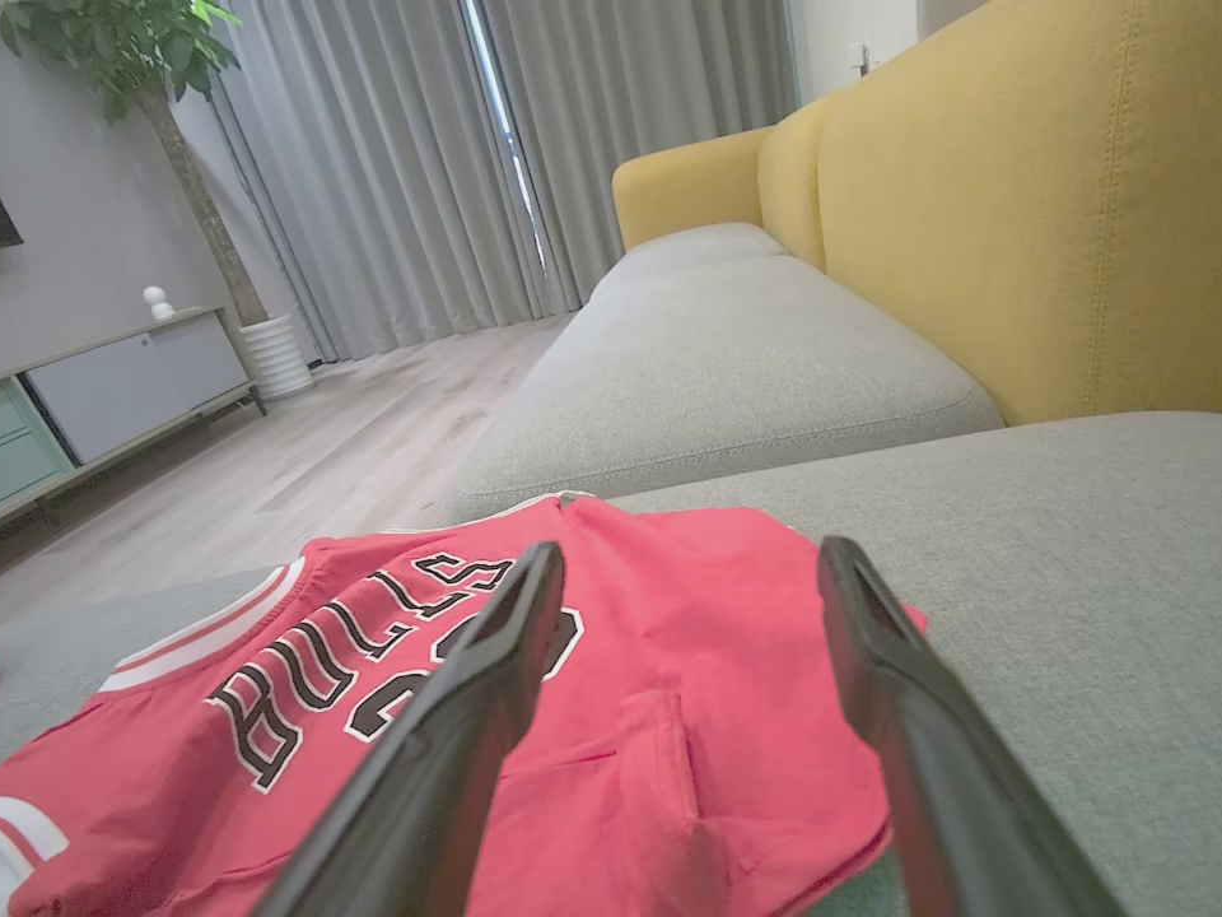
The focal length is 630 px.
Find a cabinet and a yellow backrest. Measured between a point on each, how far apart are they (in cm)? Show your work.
Cabinet: pixel (59, 408), depth ≈ 186.4 cm
Yellow backrest: pixel (1138, 217), depth ≈ 44.7 cm
Difference in the image plane ≈ 225.9 cm
Depth difference = 186.4 - 44.7 = 141.7 cm
Total distance = sqrt(difference in the image plane^2 + depth difference^2) = sqrt(225.9^2 + 141.7^2) = 266.7 cm
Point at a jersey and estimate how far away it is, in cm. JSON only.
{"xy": [183, 750], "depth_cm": 22.6}
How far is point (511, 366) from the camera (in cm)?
261.7
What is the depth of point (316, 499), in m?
1.661
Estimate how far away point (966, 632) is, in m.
0.242
